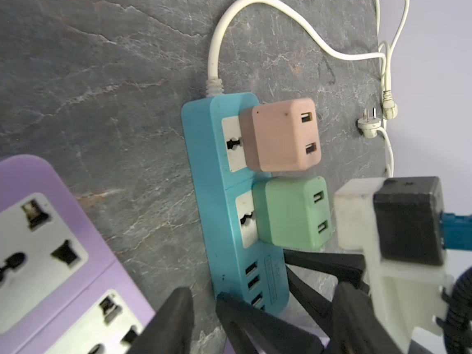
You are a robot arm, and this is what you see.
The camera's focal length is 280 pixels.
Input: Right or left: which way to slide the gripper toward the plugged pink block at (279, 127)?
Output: right
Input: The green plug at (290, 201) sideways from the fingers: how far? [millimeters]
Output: right 22
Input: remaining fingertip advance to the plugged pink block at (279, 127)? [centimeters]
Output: 9.2
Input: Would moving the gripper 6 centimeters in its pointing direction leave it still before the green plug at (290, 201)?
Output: Yes.
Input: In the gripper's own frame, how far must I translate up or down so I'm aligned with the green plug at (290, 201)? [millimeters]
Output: down 20
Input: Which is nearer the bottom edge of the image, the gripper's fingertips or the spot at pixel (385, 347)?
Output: The spot at pixel (385, 347).
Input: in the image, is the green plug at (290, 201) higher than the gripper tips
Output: Yes.
